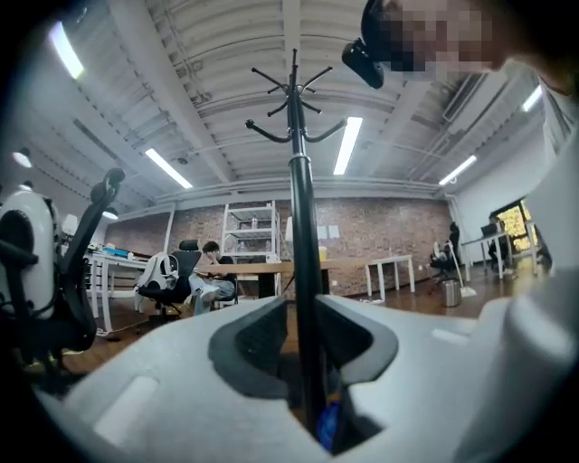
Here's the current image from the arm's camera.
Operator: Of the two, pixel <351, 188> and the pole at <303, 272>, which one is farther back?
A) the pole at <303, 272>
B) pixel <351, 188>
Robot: B
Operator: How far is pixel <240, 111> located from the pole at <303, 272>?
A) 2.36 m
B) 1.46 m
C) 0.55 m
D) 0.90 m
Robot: A
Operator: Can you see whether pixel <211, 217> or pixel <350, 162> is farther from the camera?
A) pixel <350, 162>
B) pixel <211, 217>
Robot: B
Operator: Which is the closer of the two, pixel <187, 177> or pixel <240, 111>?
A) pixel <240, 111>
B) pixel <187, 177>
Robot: A
